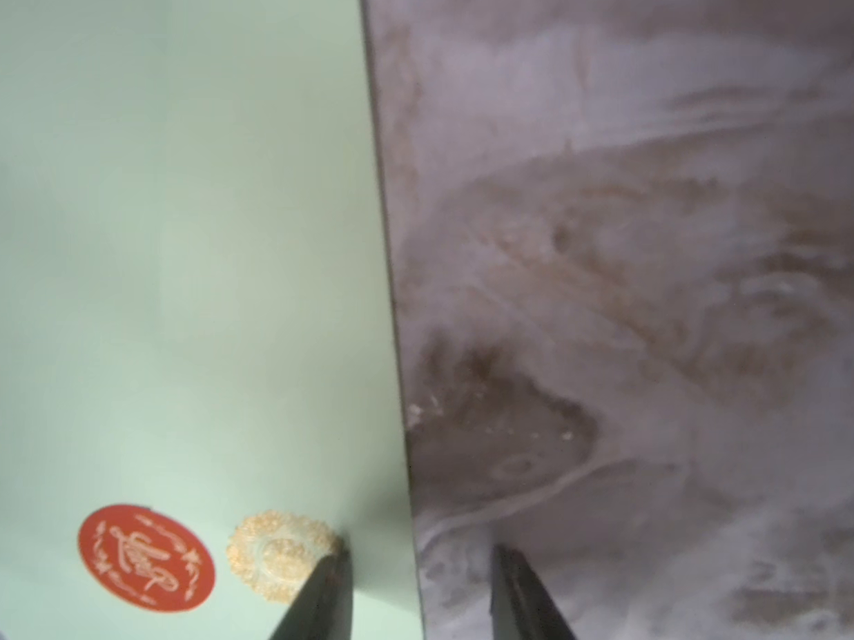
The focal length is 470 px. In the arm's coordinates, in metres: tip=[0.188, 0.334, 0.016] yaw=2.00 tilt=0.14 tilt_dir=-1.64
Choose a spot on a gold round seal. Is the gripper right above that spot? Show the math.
Gold round seal: at (282, 544)
Where the gripper would land: (425, 572)
Error right in the image ~ -0.030 m
Error up in the image ~ 0.005 m
Image right, in the arm's axes = (cos(yaw), sin(yaw)) = (cos(2.00), sin(2.00)) = (-0.416, 0.909)
Image up, in the arm's axes = (-sin(yaw), cos(yaw)) = (-0.909, -0.416)
Move = error right * image right + error up * image up = -0.030 * (-0.416, 0.909) + 0.005 * (-0.909, -0.416) = (0.008, -0.029) m
Target = tip + move = (0.188, 0.334) + (0.008, -0.029) = (0.196, 0.305) m
Distance to move = sqrt(0.008**2 + (-0.029)**2) = 0.030 m
Lined up (within 0.02 m)? 0.030 >= 0.02, so no
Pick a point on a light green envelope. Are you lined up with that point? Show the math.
Light green envelope: at (79, 248)
Where the gripper would land: (425, 572)
Error right in the image ~ -0.055 m
Error up in the image ~ 0.064 m
Image right, in the arm's axes = (cos(yaw), sin(yaw)) = (cos(2.00), sin(2.00)) = (-0.416, 0.909)
Image up, in the arm's axes = (-sin(yaw), cos(yaw)) = (-0.909, -0.416)
Move = error right * image right + error up * image up = -0.055 * (-0.416, 0.909) + 0.064 * (-0.909, -0.416) = (-0.035, -0.077) m
Target = tip + move = (0.188, 0.334) + (-0.035, -0.077) = (0.153, 0.257) m
Distance to move = sqrt((-0.035)**2 + (-0.077)**2) = 0.085 m
Lined up (within 0.02 m)? 0.085 >= 0.02, so no
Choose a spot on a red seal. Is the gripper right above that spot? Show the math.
Red seal: at (143, 555)
Where the gripper would land: (425, 572)
Error right in the image ~ -0.062 m
Error up in the image ~ -0.003 m
Image right, in the arm's axes = (cos(yaw), sin(yaw)) = (cos(2.00), sin(2.00)) = (-0.416, 0.909)
Image up, in the arm's axes = (-sin(yaw), cos(yaw)) = (-0.909, -0.416)
Move = error right * image right + error up * image up = -0.062 * (-0.416, 0.909) + (-0.003) * (-0.909, -0.416) = (0.029, -0.055) m
Target = tip + move = (0.188, 0.334) + (0.029, -0.055) = (0.217, 0.279) m
Distance to move = sqrt(0.029**2 + (-0.055)**2) = 0.062 m
Lined up (within 0.02 m)? 0.062 >= 0.02, so no
